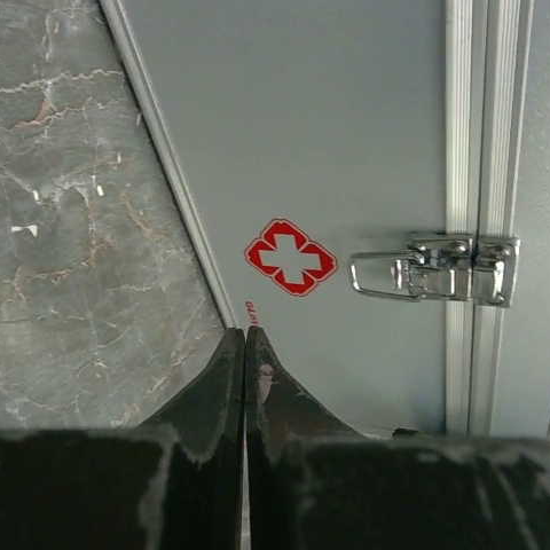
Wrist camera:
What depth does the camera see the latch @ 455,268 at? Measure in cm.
17.2 centimetres
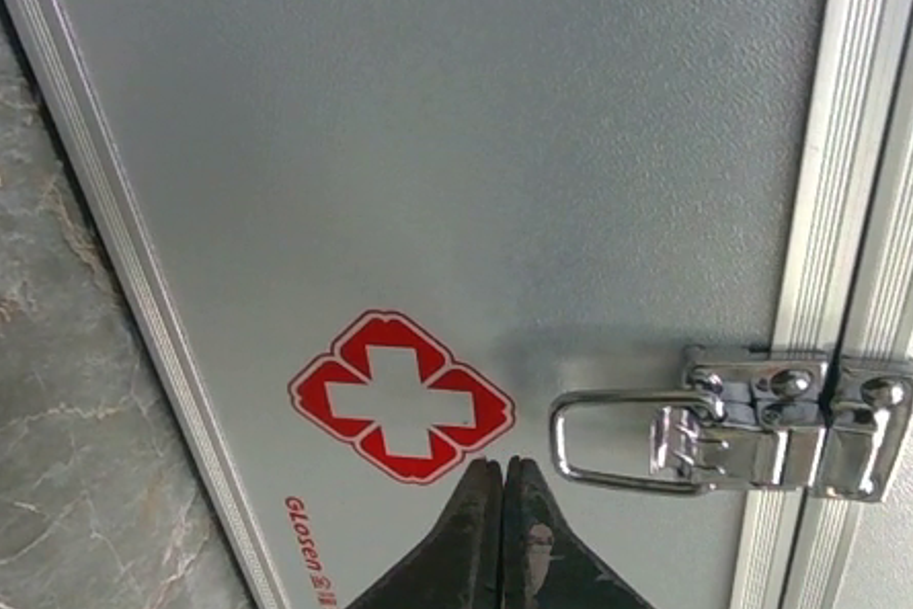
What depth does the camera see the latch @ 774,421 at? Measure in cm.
13.8 centimetres
